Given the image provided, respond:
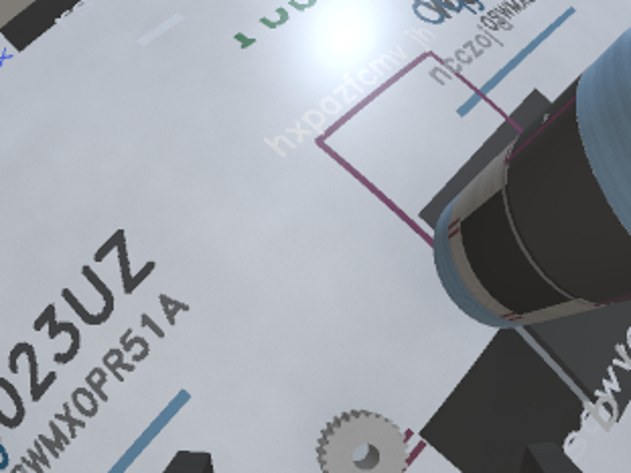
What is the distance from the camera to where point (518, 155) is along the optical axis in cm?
10.0

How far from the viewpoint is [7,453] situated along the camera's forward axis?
4.52 inches

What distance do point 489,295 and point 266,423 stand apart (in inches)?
3.18

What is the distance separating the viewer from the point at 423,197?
160mm

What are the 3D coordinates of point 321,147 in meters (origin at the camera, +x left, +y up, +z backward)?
(-0.002, 0.033, -0.162)

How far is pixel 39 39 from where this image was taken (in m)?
0.169

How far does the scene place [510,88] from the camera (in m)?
0.184

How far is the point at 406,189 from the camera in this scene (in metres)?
0.160

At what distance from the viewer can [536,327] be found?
0.149 m

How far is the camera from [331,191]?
15.7cm

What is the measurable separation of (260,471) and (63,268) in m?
0.097

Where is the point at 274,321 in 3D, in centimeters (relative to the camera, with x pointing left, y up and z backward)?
(1.3, -2.7, -14.0)

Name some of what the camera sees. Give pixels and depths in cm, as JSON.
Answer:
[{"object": "gear", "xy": [374, 461], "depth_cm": 11.8}]
